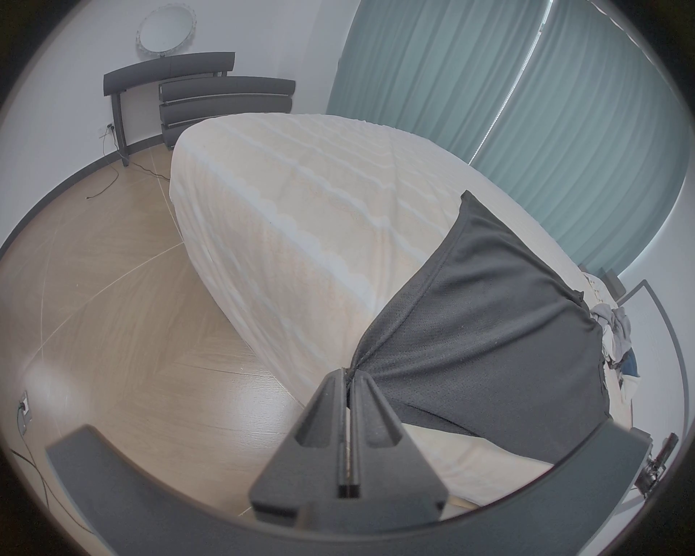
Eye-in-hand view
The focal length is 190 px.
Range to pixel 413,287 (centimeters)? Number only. 14.3
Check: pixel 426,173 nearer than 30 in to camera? yes
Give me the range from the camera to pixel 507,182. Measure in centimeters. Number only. 109.1
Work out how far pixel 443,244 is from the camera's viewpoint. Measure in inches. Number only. 7.6
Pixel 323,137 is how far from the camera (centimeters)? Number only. 31.8
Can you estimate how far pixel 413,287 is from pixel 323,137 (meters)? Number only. 0.349
